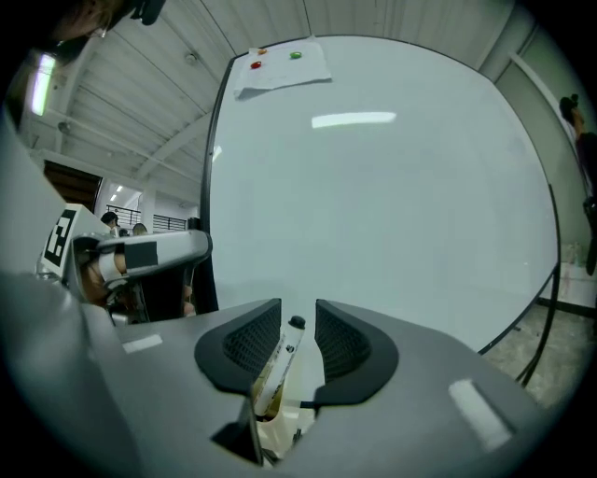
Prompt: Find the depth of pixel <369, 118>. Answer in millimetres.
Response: approx. 153 mm

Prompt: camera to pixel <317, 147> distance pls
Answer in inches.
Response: approx. 6.4 in

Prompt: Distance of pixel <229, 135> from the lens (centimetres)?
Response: approx. 18.6 cm

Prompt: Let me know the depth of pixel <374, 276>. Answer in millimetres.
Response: approx. 146 mm

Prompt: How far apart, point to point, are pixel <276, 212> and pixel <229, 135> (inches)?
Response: approx. 6.2 in

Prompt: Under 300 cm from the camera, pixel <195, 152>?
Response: yes

